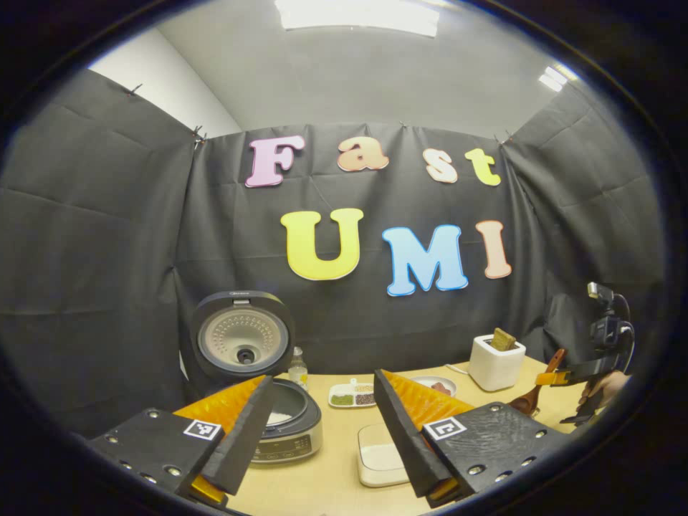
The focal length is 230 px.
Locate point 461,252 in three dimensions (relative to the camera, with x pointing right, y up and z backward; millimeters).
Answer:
(531, 28, -941)

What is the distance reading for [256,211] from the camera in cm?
99.6

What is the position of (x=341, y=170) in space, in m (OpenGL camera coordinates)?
(-0.006, 0.483, -1.037)

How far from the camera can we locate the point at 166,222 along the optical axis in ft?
2.842

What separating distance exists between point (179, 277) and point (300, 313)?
63.3 centimetres

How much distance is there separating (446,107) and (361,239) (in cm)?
253.7

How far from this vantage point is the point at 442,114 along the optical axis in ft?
6.982

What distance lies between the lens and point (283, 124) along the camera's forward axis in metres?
2.591

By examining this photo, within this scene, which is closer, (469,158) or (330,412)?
(330,412)

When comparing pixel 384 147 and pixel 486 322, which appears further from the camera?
pixel 384 147

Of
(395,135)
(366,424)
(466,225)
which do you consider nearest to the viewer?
(366,424)

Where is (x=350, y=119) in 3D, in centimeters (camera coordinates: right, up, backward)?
(13.1, 204.9, -248.2)

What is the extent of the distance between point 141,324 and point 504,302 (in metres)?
1.641

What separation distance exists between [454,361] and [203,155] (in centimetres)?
182.9

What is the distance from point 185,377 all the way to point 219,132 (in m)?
2.785

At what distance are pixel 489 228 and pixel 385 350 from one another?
2.657 feet

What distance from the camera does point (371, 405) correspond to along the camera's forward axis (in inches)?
22.40

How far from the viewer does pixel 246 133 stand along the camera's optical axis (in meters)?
1.116

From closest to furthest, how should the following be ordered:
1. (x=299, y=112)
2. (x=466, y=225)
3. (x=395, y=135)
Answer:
1. (x=466, y=225)
2. (x=395, y=135)
3. (x=299, y=112)

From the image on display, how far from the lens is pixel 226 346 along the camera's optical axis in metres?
0.473

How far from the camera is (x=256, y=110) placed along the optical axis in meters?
2.280

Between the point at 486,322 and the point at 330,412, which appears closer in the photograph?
the point at 330,412

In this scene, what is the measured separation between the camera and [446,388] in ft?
1.950
